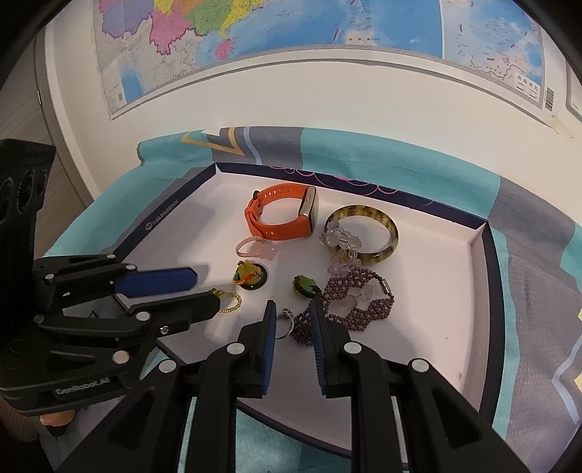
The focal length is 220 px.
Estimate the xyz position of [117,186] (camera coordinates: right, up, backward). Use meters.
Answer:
(-0.364, 0.135, -0.343)

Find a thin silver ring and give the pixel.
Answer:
[286,326]

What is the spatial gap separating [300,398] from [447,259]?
0.15 metres

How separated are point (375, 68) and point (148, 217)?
11.25 inches

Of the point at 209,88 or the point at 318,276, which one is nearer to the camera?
the point at 318,276

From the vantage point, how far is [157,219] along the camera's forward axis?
0.640 ft

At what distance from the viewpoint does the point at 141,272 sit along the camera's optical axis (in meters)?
0.12

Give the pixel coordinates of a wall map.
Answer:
[291,44]

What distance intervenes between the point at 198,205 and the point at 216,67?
0.22m

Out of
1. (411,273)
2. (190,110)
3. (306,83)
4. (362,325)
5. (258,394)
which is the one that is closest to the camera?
(258,394)

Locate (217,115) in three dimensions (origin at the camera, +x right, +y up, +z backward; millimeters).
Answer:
(-122, 221, -300)

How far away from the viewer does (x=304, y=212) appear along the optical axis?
17.0 centimetres

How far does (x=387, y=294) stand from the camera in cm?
13.8

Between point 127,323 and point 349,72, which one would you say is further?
point 349,72

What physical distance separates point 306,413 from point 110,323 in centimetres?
10.8

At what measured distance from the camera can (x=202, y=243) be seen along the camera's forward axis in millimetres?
194

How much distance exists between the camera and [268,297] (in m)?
0.15

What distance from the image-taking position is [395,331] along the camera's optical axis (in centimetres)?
12.4

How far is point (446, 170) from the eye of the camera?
19.4 centimetres
